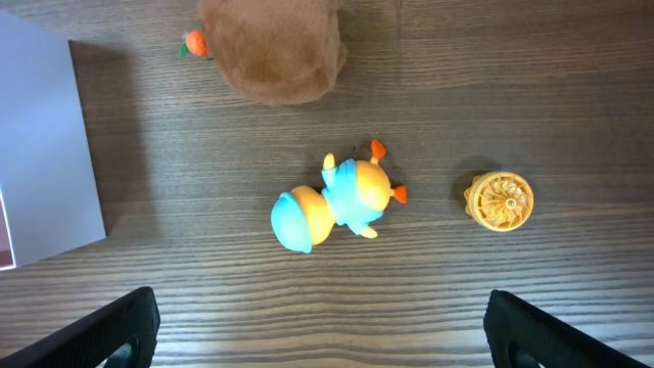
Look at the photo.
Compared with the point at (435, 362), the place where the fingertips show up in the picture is higher.
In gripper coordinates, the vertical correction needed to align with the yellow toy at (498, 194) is 5.2 centimeters down.
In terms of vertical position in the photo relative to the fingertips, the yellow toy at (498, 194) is further up.
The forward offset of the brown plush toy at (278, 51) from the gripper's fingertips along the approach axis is 15.9 centimeters.
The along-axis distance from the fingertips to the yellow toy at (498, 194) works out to 17.6 centimeters.
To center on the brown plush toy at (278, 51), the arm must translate left.
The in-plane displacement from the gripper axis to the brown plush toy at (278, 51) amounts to 3.0 centimeters to the left and 6.0 centimeters up.
